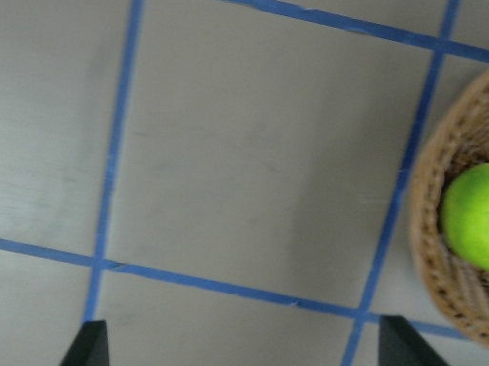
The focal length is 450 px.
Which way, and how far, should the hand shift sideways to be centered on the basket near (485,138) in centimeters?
right 20.8
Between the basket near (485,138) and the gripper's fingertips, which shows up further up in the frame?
the basket near (485,138)
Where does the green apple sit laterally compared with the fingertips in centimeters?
right 17.8
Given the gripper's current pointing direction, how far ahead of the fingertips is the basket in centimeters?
20.1
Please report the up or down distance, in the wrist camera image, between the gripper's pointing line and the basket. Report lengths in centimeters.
up 5.9
